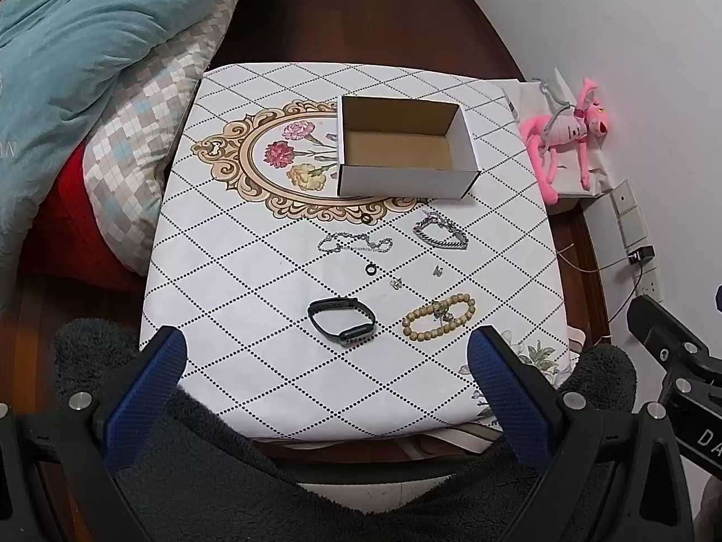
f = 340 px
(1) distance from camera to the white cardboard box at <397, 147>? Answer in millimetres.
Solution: 483 mm
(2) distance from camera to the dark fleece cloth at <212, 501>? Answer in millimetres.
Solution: 228 mm
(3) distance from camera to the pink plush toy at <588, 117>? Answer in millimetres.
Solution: 711 mm
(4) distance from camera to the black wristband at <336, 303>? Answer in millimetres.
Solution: 380 mm
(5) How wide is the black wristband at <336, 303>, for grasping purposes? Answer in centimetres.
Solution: 7.1 cm
